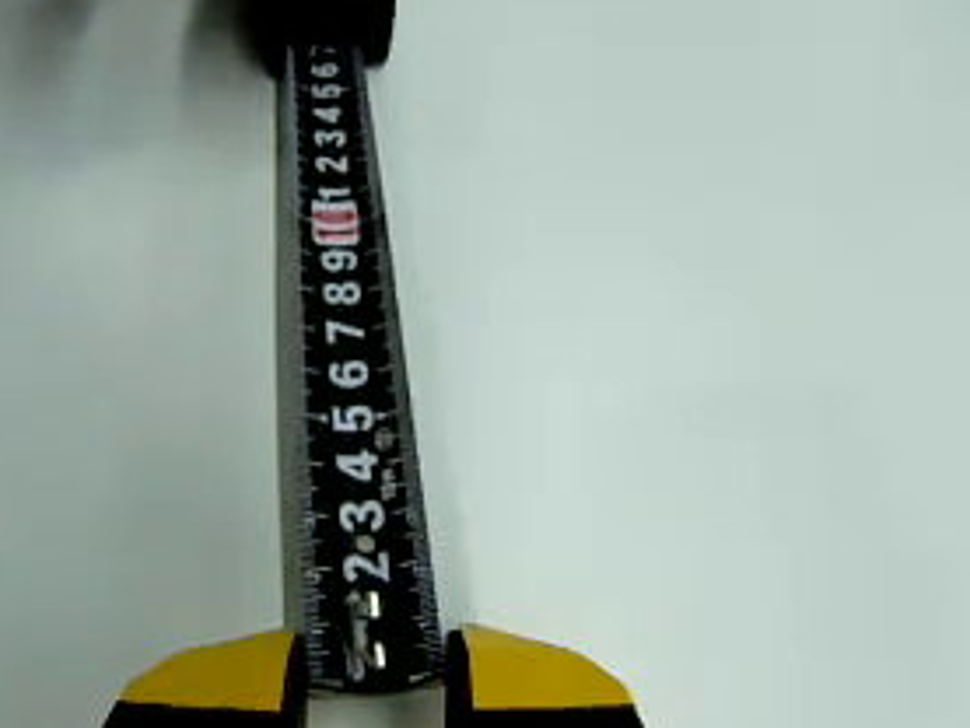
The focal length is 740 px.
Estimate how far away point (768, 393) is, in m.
0.153
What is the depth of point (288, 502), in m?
0.146
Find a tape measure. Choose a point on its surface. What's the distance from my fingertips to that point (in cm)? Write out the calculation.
Where the fingertips would meet: at (401, 602), depth ≈ 12.5 cm
Tape measure: at (362, 582), depth ≈ 11.6 cm
Forward = object depth − fingertip depth = 11.6 − 12.5 = -0.9 cm
Right of the fingertips ≈ -0.7 cm
Down from the fingertips ≈ -0.8 cm
Total distance = √(forward² + right² + down²) = √((-0.9)² + (-0.7)² + (-0.8)²) = 1.4 cm
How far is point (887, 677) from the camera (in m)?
0.111
